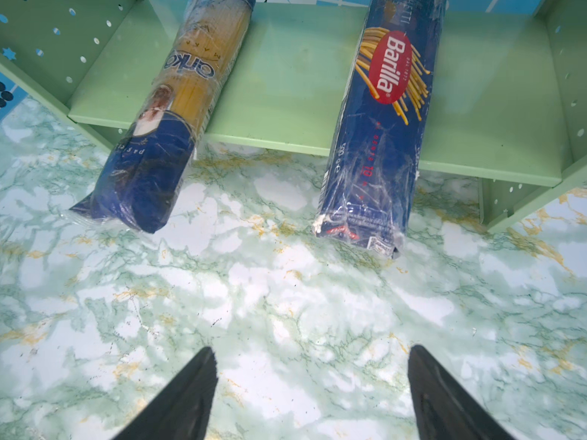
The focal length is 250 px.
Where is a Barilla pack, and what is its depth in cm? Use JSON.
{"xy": [371, 174], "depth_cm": 16.8}
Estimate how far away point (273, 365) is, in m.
0.278
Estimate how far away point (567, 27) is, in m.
0.235
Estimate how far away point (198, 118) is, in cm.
22.6
